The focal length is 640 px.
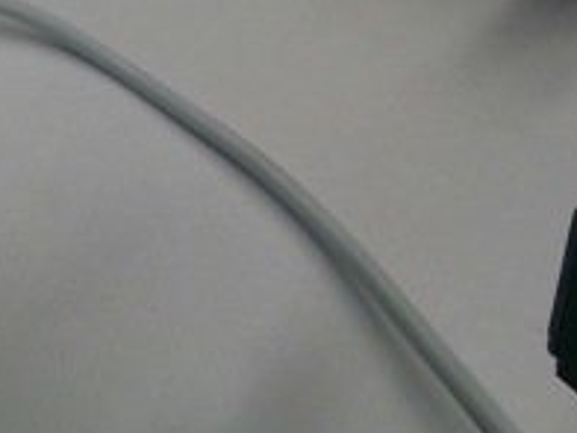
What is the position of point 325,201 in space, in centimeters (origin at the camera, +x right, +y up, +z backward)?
(1.1, 0.5, -21.3)

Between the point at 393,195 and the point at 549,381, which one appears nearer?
the point at 549,381

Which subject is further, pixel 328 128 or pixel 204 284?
pixel 328 128

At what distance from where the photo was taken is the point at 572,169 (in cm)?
26.4

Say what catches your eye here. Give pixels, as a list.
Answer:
- cable (266, 187)

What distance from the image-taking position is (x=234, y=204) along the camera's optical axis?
198mm

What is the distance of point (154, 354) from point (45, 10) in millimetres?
146

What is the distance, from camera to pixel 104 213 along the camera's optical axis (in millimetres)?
181

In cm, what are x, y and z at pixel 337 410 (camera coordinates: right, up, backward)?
(1.1, -4.9, -16.7)

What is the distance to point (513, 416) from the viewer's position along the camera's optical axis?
18.3 centimetres

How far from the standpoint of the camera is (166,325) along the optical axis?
165 mm

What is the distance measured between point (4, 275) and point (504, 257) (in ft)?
0.511

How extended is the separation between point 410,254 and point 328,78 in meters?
0.084

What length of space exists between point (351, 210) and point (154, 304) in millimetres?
76

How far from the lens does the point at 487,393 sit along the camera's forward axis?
179 millimetres

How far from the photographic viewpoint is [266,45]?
10.11 inches

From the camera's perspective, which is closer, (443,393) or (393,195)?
(443,393)

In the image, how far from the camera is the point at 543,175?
0.256 meters
